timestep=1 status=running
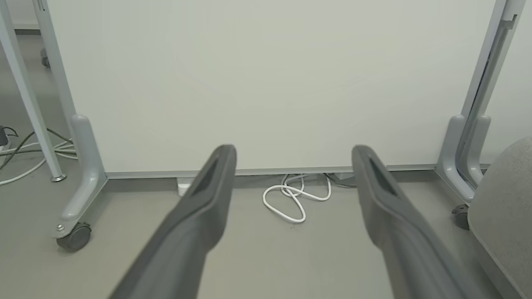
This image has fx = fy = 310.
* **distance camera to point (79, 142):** 79.8 centimeters.
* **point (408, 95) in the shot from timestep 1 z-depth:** 75.5 centimeters.
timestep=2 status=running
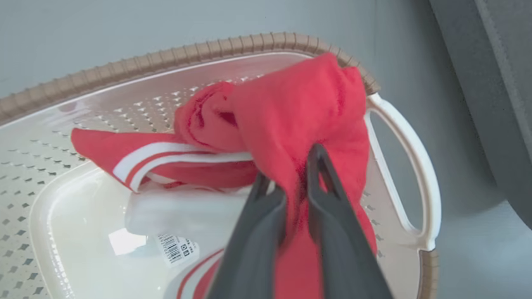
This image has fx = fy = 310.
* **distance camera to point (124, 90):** 20.7 centimeters.
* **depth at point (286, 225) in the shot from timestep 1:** 79.5 centimeters.
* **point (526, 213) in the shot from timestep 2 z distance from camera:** 32.5 centimeters.
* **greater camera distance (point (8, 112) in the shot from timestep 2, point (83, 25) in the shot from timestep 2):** Point (83, 25) in the shot from timestep 2.
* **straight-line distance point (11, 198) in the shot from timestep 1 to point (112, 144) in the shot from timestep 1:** 34.6 centimeters.
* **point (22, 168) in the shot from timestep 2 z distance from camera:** 23.3 centimeters.
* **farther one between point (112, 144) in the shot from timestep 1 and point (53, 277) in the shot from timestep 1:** Point (112, 144) in the shot from timestep 1.
